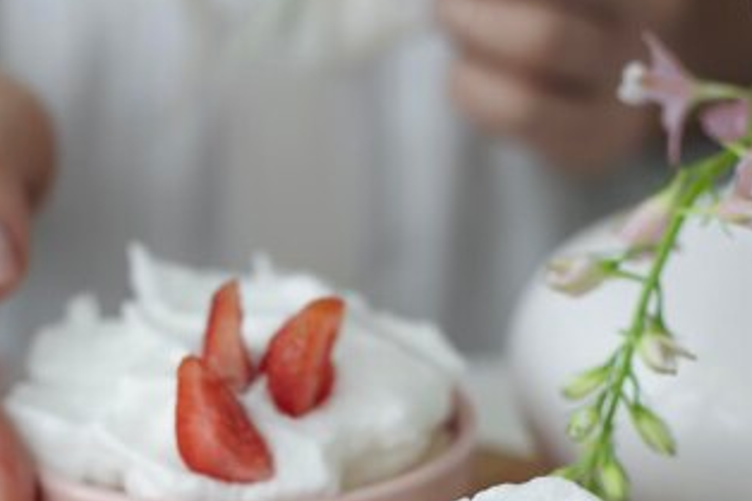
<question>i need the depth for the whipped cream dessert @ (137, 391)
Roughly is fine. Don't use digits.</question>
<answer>fifty-six centimetres</answer>
